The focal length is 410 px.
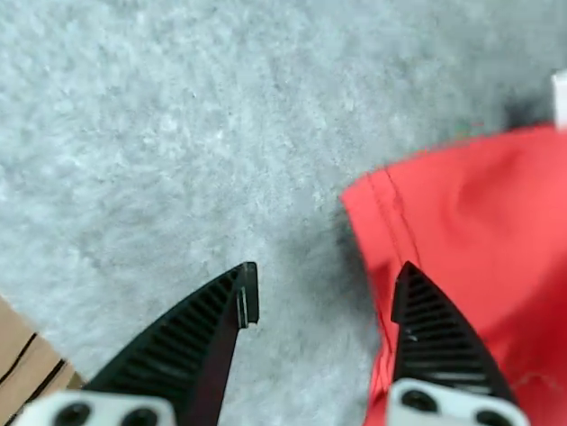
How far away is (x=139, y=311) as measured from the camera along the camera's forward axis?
6.37 inches

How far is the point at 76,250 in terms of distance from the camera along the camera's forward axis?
0.488 ft

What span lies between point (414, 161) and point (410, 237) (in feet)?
0.094

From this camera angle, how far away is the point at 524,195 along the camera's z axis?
13.8 centimetres

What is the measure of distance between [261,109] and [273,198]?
0.031 meters

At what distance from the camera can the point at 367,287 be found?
158mm

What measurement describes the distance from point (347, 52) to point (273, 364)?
127 millimetres

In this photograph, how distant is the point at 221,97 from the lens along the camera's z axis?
0.124 m

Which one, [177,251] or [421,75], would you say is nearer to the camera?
[421,75]

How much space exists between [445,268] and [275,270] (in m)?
0.062

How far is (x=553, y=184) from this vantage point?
13.5 cm

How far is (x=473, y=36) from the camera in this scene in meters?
0.119

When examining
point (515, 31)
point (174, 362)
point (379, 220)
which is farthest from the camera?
point (379, 220)

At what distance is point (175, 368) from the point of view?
0.284 ft

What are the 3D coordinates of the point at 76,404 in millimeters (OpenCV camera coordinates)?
(-37, 34, 72)

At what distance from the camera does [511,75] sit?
0.406 ft

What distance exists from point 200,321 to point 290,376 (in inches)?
3.65

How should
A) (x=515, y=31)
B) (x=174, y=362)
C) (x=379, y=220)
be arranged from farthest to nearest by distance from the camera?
1. (x=379, y=220)
2. (x=515, y=31)
3. (x=174, y=362)

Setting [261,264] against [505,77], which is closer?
[505,77]

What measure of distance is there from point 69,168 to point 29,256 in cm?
4.1

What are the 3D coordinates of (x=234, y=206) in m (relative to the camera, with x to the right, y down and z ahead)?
(-0.017, -0.002, 0.142)

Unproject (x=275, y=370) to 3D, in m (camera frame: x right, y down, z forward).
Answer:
(-0.003, 0.068, 0.178)
